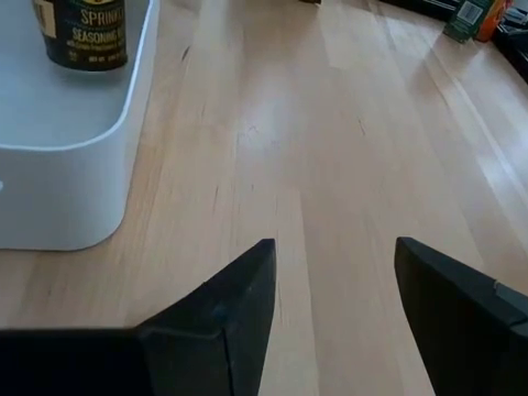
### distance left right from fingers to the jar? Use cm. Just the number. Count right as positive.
-14.0

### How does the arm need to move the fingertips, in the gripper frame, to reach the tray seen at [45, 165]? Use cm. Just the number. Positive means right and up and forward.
-10.5, 2.0, 3.3

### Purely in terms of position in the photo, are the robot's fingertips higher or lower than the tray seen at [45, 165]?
lower

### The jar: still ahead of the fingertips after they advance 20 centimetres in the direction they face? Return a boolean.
false

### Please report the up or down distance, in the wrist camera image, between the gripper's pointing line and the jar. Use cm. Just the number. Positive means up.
7.7

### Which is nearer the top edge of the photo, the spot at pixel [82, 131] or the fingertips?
the spot at pixel [82, 131]

